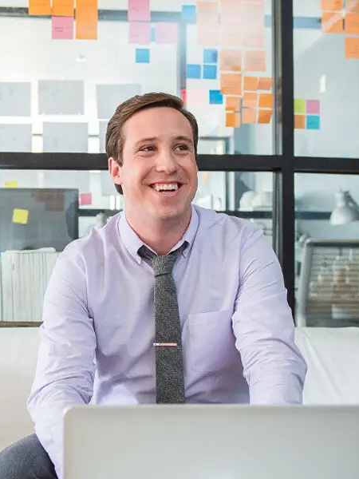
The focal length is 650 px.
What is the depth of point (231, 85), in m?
2.652
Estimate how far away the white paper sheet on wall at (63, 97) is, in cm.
260.2
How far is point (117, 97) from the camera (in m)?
2.613
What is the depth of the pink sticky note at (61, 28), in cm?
259.4
